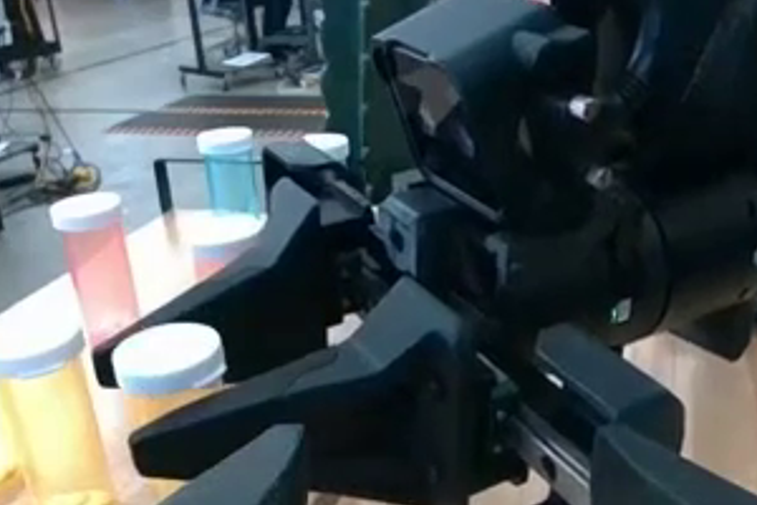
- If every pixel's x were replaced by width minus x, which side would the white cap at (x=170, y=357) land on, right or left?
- Right.
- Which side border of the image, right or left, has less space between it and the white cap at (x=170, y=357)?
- Left.
